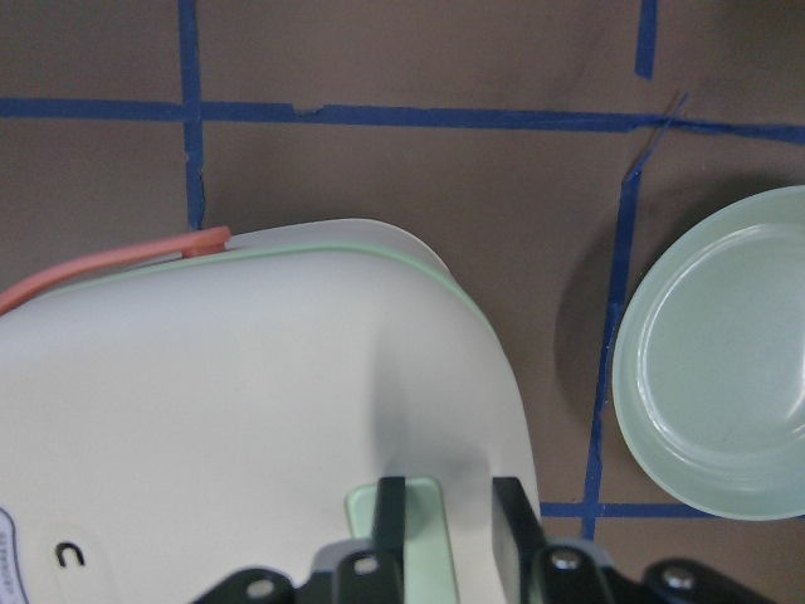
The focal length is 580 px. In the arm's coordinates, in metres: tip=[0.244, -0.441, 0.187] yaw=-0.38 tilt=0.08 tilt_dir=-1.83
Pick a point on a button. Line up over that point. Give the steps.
Button: at (428, 539)
Spot straight below the gripper: (446, 499)
Gap right in the picture: about -0.005 m
Gap up in the picture: about -0.011 m
Picture right, in the arm's axes = (cos(yaw), sin(yaw)) = (cos(-0.38), sin(-0.38)) = (0.929, -0.371)
Picture up, in the arm's axes = (-sin(yaw), cos(yaw)) = (0.371, 0.929)
Move = gap right * picture right + gap up * picture up = -0.005 * (0.929, -0.371) + (-0.011) * (0.371, 0.929) = (-0.009, -0.008) m
Goal = tip + move = (0.244, -0.441) + (-0.009, -0.008) = (0.235, -0.449) m
Distance to move = sqrt((-0.009)^2 + (-0.008)^2) = 0.012 m
Already lined up (within 0.02 m)? 0.012 < 0.02, so yes
